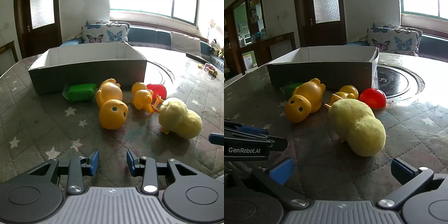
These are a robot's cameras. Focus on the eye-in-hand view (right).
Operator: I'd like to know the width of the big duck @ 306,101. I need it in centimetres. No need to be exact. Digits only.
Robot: 6
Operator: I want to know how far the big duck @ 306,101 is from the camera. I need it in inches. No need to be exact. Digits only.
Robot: 9
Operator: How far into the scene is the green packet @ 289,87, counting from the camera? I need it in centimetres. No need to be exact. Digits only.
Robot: 31
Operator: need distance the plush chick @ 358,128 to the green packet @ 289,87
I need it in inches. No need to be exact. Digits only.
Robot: 9
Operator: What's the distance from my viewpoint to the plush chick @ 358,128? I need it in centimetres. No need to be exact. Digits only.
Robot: 17
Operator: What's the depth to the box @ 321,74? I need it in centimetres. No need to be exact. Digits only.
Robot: 33
